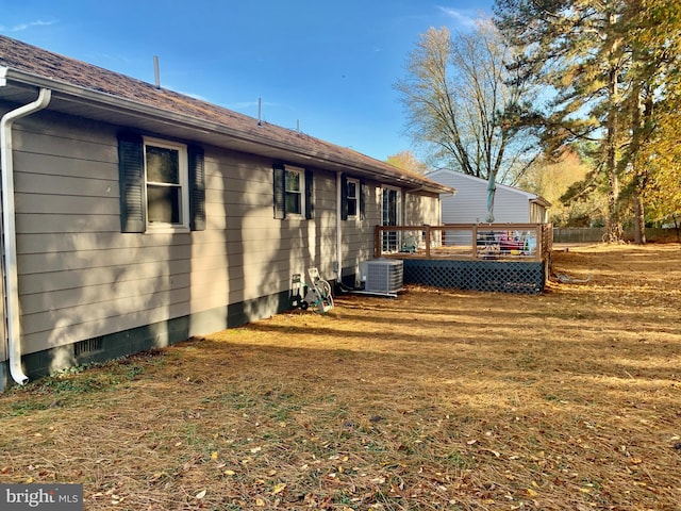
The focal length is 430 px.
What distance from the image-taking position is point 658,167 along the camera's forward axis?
10102mm

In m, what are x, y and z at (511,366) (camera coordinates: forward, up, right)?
(4.53, -1.17, 1.79)

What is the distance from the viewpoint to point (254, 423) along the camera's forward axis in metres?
3.17

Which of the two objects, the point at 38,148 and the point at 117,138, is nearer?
the point at 38,148

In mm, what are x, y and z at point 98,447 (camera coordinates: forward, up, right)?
(2783, -1239, -1561)

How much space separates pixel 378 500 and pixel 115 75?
20.6 feet

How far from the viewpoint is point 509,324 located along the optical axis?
657cm

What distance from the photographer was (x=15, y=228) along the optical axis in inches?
148

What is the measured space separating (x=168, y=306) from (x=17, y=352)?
176 cm

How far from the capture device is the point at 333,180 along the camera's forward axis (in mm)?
9062

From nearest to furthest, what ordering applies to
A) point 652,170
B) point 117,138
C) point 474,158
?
point 117,138
point 652,170
point 474,158

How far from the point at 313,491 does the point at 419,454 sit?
0.74m

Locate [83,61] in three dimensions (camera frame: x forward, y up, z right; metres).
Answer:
(5.95, 2.68, -3.54)

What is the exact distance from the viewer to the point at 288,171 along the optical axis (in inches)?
303

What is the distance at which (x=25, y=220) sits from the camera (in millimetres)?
3861

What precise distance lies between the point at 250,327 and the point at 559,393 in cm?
427

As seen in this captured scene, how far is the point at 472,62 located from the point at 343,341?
84.4 feet

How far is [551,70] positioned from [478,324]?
18.4 meters

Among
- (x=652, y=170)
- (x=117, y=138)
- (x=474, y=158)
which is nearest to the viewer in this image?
(x=117, y=138)

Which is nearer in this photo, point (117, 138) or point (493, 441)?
point (493, 441)

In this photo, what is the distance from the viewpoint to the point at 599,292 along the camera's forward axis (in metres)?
9.26

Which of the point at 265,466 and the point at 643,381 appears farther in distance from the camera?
the point at 643,381

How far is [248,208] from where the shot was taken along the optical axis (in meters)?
6.66
